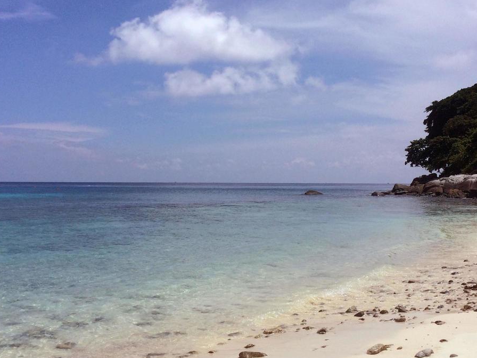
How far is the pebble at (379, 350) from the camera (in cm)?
597.3
